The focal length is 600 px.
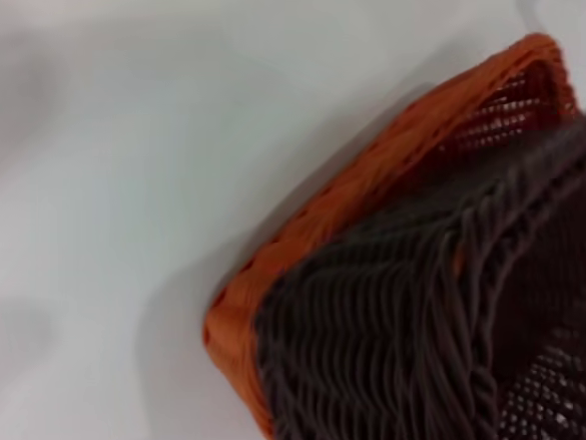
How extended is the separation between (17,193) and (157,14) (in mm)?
108

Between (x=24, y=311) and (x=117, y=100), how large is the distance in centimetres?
10.5

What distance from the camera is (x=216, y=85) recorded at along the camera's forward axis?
0.323 metres

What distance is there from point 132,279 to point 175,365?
0.057m

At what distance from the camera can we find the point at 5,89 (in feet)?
0.839

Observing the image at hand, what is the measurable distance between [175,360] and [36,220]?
108mm

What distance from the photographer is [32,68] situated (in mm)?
262

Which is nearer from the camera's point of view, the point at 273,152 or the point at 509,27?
the point at 273,152

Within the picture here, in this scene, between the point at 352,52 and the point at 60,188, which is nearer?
the point at 60,188

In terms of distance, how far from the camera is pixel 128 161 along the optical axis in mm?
296

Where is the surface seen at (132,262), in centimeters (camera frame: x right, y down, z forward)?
(-8.0, 2.1, 30.4)

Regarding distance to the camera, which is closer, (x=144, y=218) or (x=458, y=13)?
(x=144, y=218)

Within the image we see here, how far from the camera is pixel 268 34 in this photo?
1.118ft

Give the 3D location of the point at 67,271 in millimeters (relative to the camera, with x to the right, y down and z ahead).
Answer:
(-105, 24, 283)

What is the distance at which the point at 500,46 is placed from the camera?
1.622 ft

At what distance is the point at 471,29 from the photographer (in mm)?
465

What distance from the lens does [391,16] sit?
0.404m

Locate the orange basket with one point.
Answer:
(365,177)

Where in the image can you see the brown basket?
[395, 328]
